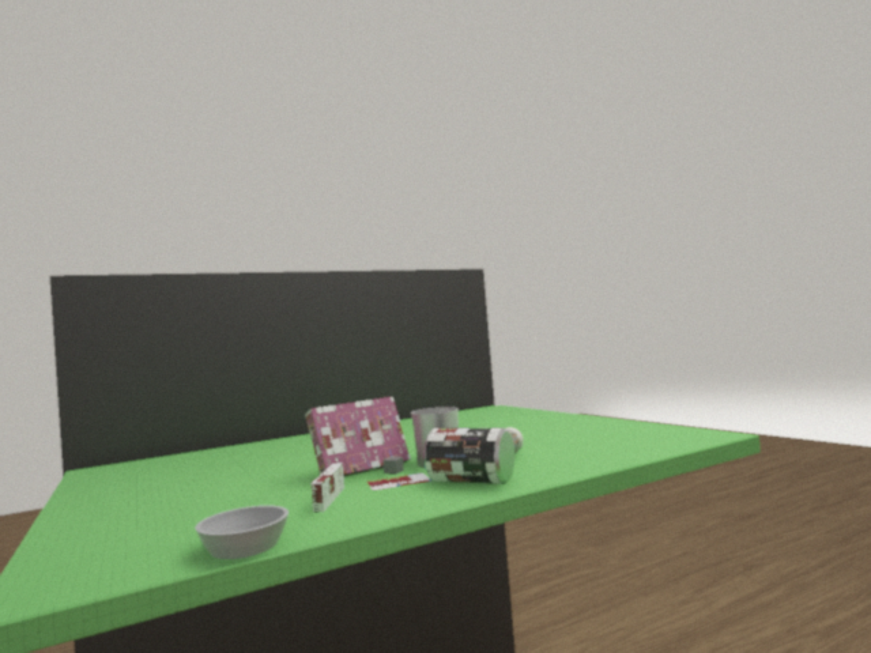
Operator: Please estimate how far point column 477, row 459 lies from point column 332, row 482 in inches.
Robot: 7.6
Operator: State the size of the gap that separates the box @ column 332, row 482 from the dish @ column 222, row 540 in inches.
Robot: 2.6
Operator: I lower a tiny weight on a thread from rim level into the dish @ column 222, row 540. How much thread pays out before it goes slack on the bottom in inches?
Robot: 1.0
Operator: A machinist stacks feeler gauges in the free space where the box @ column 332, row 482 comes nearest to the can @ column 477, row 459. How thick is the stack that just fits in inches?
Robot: 4.6
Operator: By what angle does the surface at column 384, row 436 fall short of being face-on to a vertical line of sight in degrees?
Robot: 66
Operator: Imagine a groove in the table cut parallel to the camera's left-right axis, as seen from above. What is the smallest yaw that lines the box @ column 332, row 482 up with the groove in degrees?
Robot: 86
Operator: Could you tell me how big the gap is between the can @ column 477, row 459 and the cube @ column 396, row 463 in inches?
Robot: 3.0
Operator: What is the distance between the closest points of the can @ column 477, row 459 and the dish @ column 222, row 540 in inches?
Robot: 8.4
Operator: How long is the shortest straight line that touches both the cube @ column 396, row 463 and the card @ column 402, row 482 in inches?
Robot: 0.6
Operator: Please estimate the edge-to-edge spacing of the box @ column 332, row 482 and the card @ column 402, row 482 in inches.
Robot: 1.4
